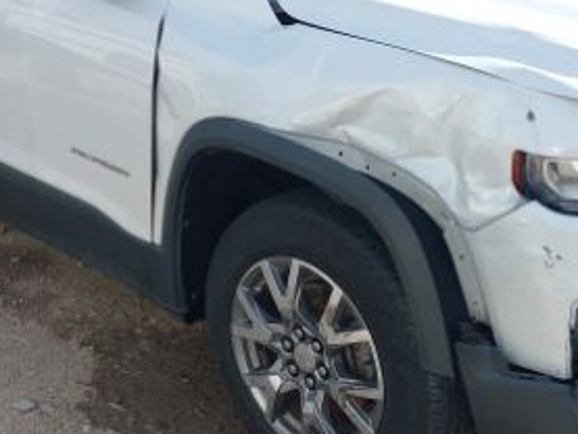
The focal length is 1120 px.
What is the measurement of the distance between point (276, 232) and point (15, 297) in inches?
70.7

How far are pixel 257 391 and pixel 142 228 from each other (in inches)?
24.1

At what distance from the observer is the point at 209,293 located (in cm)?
325

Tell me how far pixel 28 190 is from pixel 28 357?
60 centimetres

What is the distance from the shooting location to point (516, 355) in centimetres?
257

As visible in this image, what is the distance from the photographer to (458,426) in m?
2.80

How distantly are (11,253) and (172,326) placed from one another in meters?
1.01

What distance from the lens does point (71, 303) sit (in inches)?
172

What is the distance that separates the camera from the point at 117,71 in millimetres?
3300

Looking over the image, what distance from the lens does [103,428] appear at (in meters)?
3.53

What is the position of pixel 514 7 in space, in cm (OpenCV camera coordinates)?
(57, -53, 278)

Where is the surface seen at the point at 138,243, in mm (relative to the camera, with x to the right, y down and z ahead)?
(-460, 80, 3434)

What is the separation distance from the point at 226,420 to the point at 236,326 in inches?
19.8

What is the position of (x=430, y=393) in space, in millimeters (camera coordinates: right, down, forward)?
(348, 431, 2734)

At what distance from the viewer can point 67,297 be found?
14.5 feet

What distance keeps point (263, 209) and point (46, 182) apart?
1010 millimetres

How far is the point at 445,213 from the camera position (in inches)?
102

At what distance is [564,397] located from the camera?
251 centimetres
